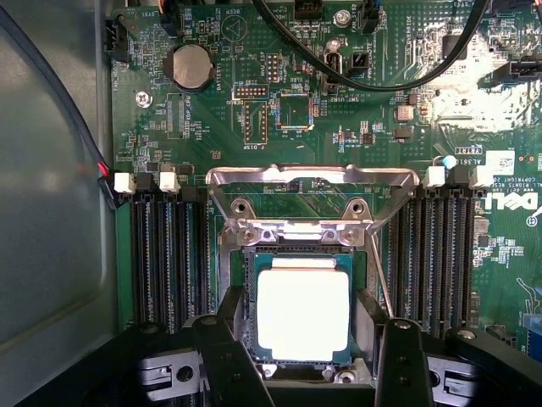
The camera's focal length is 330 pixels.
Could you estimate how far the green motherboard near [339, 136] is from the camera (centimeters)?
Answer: 15.9cm
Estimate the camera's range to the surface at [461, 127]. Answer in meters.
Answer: 0.156m
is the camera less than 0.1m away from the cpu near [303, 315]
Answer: no
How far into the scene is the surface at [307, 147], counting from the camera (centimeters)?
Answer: 16.0cm
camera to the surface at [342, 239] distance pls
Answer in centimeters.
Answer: 15.5cm
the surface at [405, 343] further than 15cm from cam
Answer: no
